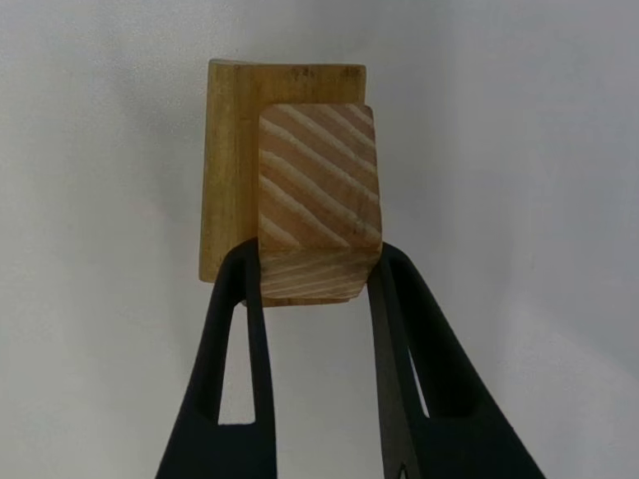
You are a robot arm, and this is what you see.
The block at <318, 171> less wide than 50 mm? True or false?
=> true
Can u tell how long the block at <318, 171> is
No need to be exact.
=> Around 45 mm, longest side.
